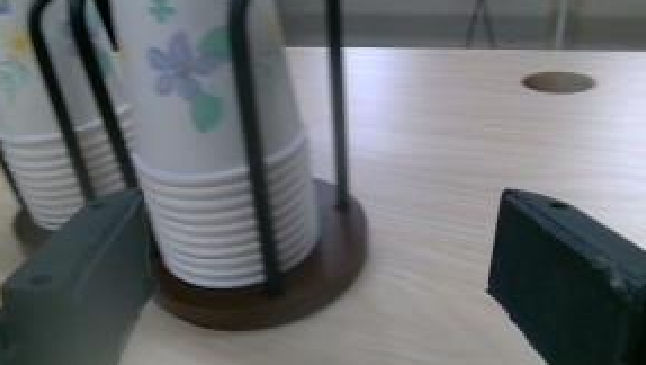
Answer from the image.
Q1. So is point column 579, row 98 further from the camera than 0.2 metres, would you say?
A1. Yes.

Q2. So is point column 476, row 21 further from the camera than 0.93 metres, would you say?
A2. Yes.

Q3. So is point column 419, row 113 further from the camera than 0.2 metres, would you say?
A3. Yes.

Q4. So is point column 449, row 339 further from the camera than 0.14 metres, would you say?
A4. Yes.

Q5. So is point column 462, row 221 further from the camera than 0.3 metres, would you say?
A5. No.

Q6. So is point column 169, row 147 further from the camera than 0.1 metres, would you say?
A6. Yes.

